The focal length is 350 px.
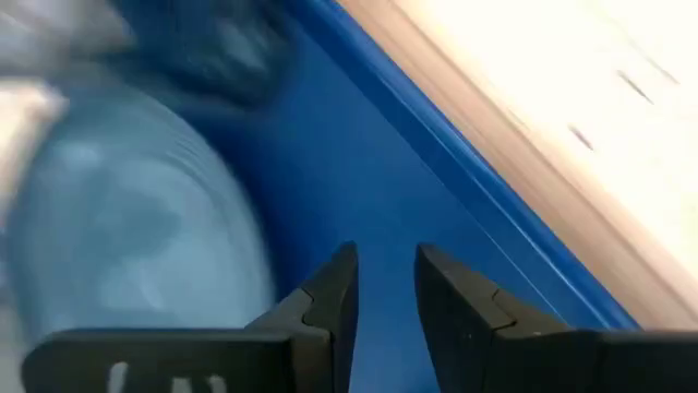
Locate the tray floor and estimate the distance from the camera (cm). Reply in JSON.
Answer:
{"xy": [360, 164], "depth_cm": 18.8}

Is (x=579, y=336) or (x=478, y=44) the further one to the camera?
(x=478, y=44)

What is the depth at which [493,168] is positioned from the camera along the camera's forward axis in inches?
6.13

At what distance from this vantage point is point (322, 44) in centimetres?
18.7

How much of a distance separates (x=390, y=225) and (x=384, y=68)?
0.257ft

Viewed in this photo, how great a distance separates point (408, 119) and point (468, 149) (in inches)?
1.26

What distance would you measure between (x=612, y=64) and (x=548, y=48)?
2.5 centimetres

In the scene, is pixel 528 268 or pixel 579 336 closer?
pixel 579 336

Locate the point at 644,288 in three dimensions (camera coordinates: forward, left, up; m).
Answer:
(0.145, -0.122, -0.037)

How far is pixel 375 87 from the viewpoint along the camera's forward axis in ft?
0.583

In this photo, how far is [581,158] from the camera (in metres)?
0.150

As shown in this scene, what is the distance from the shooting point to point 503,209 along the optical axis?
150 mm

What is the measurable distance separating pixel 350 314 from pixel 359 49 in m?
0.138

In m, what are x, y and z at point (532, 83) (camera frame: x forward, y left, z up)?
(0.155, -0.081, 0.050)

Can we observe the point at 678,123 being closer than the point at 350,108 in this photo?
Yes

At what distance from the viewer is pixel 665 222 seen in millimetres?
141

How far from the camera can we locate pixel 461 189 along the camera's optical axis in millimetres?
162

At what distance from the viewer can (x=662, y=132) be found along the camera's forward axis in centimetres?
13.9
